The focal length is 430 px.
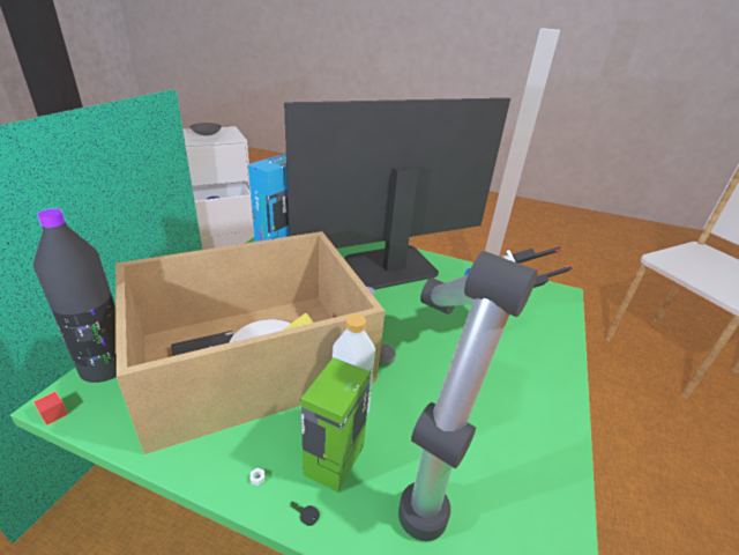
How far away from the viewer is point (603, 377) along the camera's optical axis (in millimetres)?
1872

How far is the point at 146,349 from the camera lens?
2.777 feet

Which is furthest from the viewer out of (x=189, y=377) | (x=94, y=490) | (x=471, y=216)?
(x=94, y=490)

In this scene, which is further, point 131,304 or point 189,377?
point 131,304

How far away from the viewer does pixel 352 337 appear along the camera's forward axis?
662 millimetres

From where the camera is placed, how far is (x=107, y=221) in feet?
3.94

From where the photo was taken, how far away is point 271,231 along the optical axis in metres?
0.95

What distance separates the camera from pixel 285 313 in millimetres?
968

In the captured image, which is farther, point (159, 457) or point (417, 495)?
point (159, 457)

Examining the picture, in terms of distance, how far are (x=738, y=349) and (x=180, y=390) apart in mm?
2534

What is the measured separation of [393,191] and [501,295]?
24.77 inches

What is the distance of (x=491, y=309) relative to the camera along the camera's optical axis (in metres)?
0.45

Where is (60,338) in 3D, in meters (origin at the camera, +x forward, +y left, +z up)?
(1.155, 0.824, -0.162)

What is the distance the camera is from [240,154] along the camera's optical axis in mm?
1704

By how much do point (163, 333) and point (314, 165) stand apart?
0.47m

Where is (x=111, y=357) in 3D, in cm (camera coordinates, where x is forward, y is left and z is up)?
(76.4, 45.5, -14.2)

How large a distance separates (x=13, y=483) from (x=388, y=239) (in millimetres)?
1169
